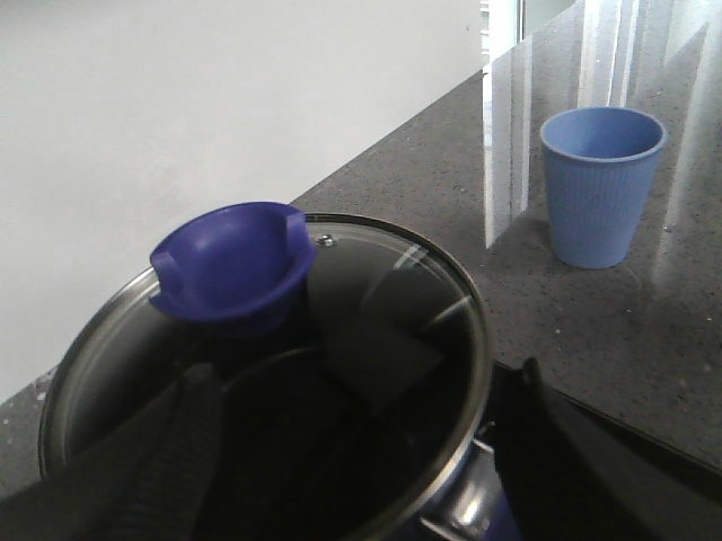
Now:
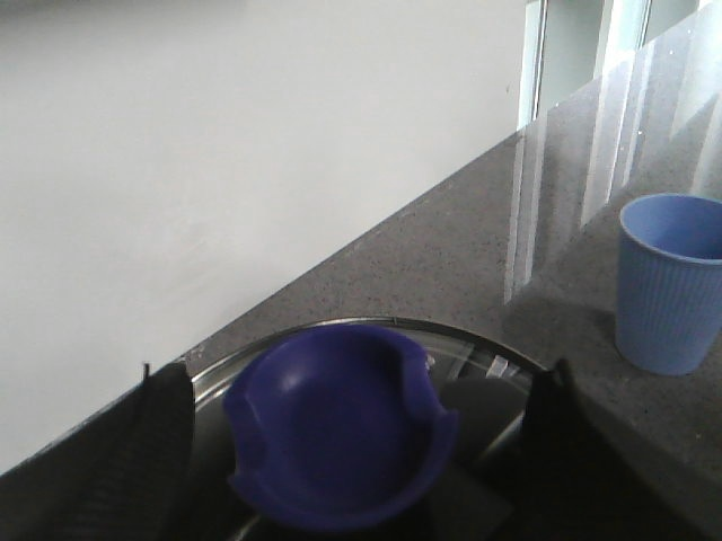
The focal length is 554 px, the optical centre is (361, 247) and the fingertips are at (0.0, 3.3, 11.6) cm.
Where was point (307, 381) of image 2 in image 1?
[216, 242]
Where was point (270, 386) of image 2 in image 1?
[186, 246]
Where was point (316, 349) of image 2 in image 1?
[224, 221]
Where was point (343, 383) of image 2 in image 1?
[244, 243]
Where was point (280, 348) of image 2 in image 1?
[196, 222]
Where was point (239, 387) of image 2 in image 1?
[162, 247]
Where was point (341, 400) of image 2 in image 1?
[241, 253]
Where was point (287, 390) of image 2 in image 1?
[200, 249]
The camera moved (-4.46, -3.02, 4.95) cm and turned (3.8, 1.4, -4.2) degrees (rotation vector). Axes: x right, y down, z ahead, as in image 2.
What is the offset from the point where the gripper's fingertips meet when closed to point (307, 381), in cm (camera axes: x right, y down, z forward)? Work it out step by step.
Match in image 1: (216, 242)
Lens distortion: small
With the camera's turn undone = (216, 242) rotated by (-3.8, -1.4, 4.2) degrees = (201, 268)
Disparity in y = 268 − 381 = -113 px
Pixels from centre = 268 − 247 = 21 px
Depth = (focal length × move down − pixels from centre × move ahead) ÷ disparity = (554 × (-3.02) − 21 × 4.95) ÷ (-113) = (-1673.08 − 103.95) ÷ (-113) = -1777.03 ÷ (-113) = 15.7 cm
Right of the camera = (x − centre x) × depth ÷ focal length = (307 − 361) × 15.7 ÷ 554 = -1.5 cm
Down from the camera = (y − centre y) × depth ÷ focal length = (381 − 247) × 15.7 ÷ 554 = 3.8 cm
Offset = (right, down, depth) − fingertips = (-1.5, 3.8, 15.7) − (0.0, 3.3, 11.6) = (-1.5, 0.5, 4.1) cm
If I closed now, would that point be between the fingertips? no
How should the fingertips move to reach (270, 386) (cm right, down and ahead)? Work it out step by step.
Match in image 1: (186, 246)
Lens distortion: small
With the camera's turn undone = (186, 246) rotated by (-3.8, -1.4, 4.2) degrees = (170, 269)
Disparity in y = 269 − 386 = -117 px
Pixels from centre = 269 − 247 = 22 px
Depth = (focal length × move down − pixels from centre × move ahead) ÷ disparity = (554 × (-3.02) − 22 × 4.95) ÷ (-117) = (-1673.08 − 108.9) ÷ (-117) = -1781.98 ÷ (-117) = 15.2 cm
Right of the camera = (x − centre x) × depth ÷ focal length = (270 − 361) × 15.2 ÷ 554 = -2.5 cm
Down from the camera = (y − centre y) × depth ÷ focal length = (386 − 247) × 15.2 ÷ 554 = 3.8 cm
Offset = (right, down, depth) − fingertips = (-2.5, 3.8, 15.2) − (0.0, 3.3, 11.6) = (-2.5, 0.5, 3.6) cm
If I closed now, would that point be between the fingertips? no
